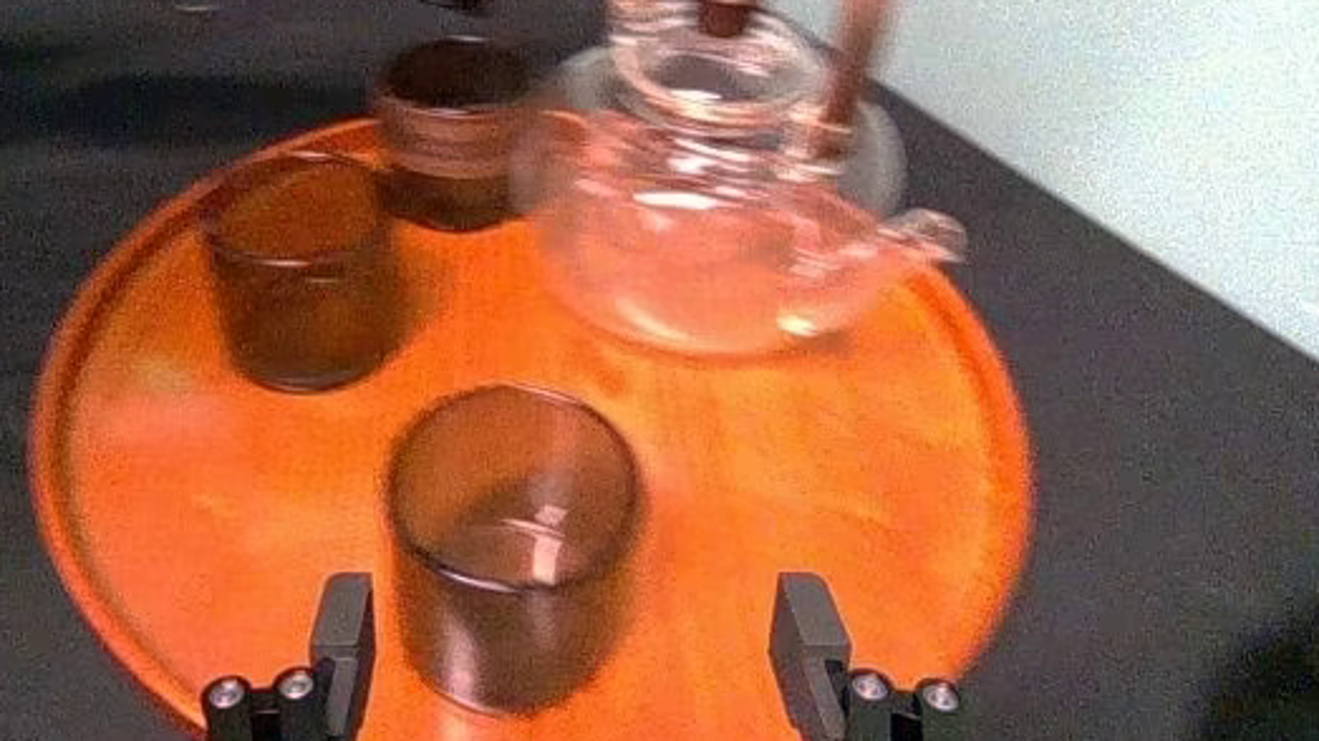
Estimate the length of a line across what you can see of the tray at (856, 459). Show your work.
Real size ≈ 29.2 cm
Opposite edges: (31, 452), (1007, 593)
Apparent size = √((1007 - 31)² + (593 - 452)²) = 986 px
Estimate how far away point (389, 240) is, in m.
0.337
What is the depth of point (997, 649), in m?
0.286
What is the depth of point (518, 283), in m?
0.402
